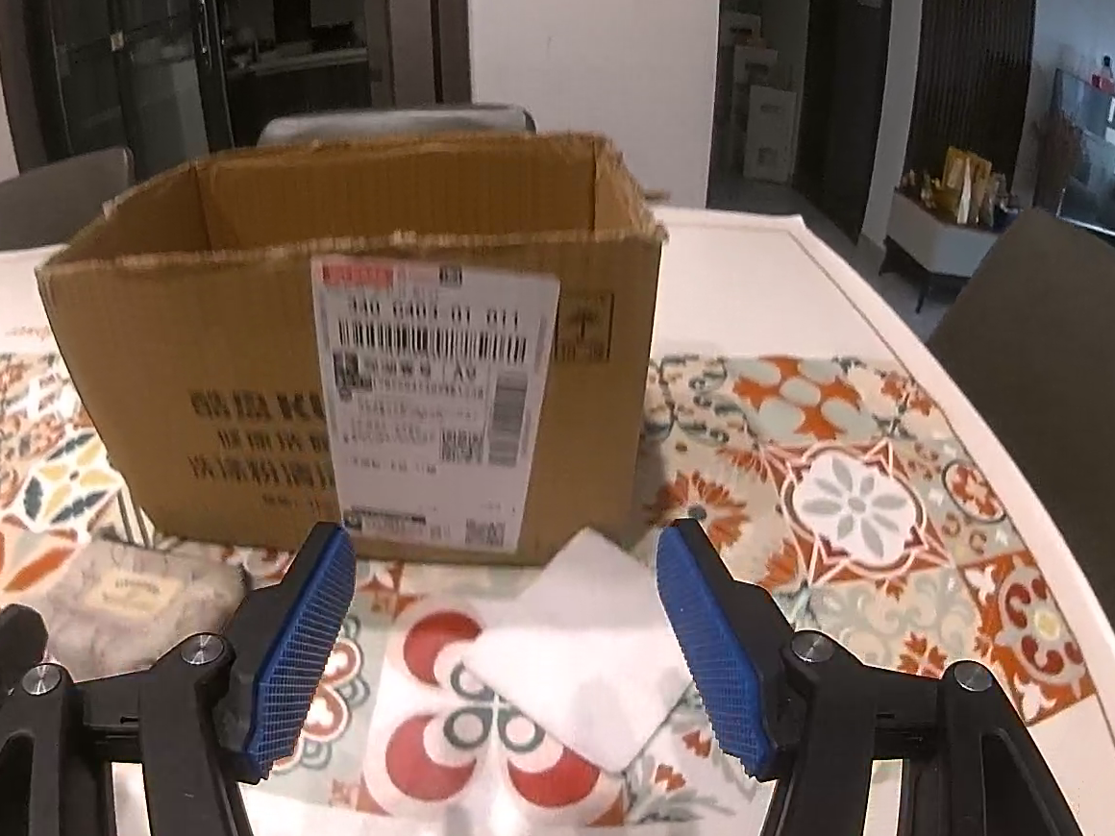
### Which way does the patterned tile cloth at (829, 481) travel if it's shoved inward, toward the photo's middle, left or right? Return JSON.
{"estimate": "left"}

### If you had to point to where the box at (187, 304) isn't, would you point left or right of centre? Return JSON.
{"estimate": "right"}

